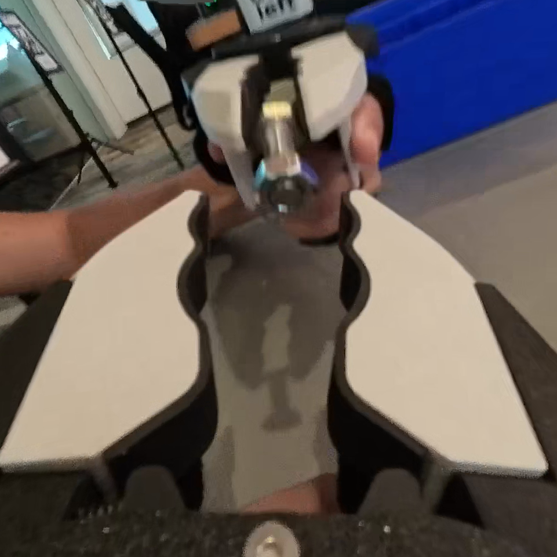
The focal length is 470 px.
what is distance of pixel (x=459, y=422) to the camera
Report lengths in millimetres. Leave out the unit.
70
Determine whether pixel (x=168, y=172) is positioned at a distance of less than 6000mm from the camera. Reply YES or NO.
YES.
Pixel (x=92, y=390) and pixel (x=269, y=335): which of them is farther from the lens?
pixel (x=269, y=335)
